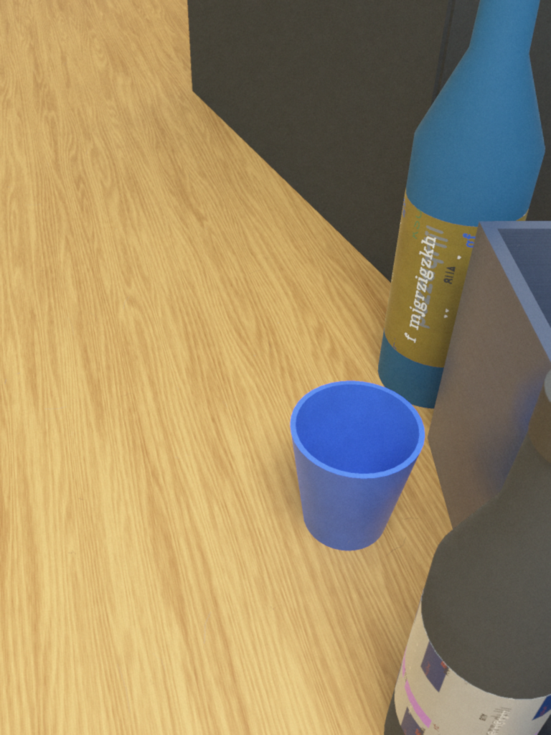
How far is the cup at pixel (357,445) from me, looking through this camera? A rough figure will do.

About 17 inches.

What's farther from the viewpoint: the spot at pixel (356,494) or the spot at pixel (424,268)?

The farther one is the spot at pixel (424,268).

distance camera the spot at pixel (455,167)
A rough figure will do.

Approximately 16 inches.

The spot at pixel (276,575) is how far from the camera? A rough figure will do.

16 inches, roughly.

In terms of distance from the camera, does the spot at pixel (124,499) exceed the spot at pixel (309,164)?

No

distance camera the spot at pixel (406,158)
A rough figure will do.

Estimated at 22 inches.

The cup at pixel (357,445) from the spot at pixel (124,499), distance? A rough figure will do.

~6 inches

